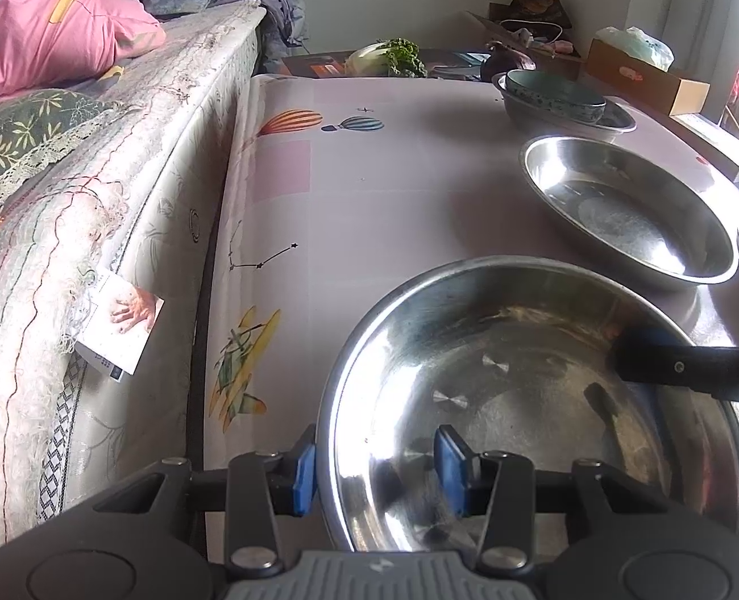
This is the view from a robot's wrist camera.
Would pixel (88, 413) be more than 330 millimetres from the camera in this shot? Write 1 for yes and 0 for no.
0
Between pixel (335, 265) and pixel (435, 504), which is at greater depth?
Pixel (335, 265) is further.
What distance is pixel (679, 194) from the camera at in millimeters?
Close to 312 millimetres.
